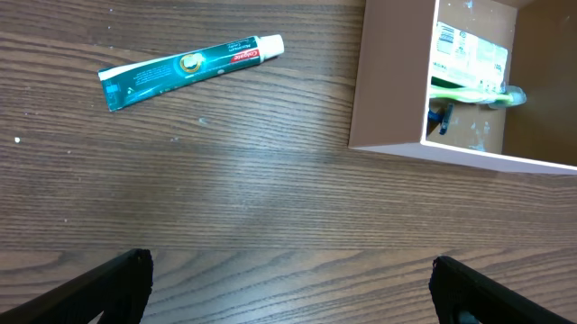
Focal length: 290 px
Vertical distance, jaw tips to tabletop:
16.6 cm
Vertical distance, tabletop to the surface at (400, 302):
0.0 cm
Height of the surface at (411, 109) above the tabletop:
9.2 cm
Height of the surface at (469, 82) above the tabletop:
3.2 cm
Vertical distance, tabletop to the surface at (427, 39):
10.0 cm
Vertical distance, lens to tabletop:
25.8 cm
